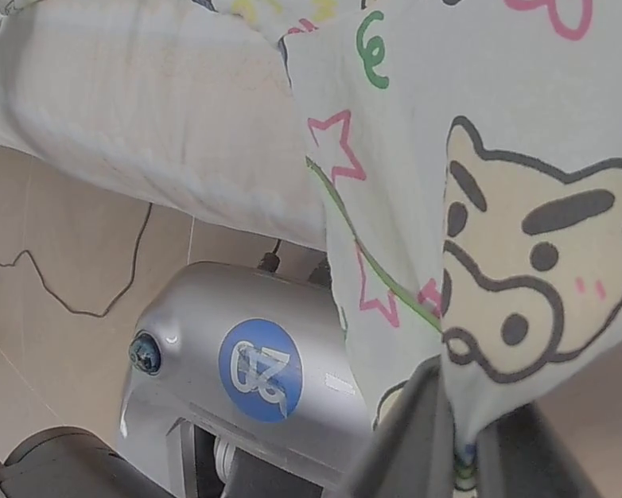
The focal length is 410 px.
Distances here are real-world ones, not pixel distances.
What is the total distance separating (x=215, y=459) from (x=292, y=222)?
48.9cm

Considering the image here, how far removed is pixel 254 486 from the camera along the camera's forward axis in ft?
1.601

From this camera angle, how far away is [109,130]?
0.795 feet

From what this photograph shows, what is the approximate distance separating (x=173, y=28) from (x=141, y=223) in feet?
2.571

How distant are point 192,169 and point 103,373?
3.450 ft

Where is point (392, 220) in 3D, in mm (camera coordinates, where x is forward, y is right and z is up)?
(102, 20, 7)

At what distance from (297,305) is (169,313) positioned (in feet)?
0.526

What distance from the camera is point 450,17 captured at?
81 mm

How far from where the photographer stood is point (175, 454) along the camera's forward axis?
542 mm

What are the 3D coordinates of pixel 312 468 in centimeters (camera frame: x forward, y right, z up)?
(40.8, -0.8, -21.6)

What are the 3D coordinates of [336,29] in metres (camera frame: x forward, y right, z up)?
(0.120, 0.005, 0.069)

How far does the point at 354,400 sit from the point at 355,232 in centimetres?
29.6

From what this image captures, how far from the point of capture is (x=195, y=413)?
469 millimetres

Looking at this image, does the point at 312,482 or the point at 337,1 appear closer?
the point at 337,1

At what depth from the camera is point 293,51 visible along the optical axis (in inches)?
4.95

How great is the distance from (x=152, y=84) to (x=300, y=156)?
0.341 feet

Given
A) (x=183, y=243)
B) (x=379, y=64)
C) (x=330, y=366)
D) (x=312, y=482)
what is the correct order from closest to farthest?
(x=379, y=64) < (x=330, y=366) < (x=312, y=482) < (x=183, y=243)

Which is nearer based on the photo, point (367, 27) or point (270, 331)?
point (367, 27)

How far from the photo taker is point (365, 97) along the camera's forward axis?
108 mm

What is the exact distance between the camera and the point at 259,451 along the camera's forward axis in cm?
43.2

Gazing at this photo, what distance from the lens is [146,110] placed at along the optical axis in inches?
8.55

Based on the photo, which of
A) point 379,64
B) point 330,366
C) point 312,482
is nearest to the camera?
point 379,64

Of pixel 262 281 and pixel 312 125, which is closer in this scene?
pixel 312 125
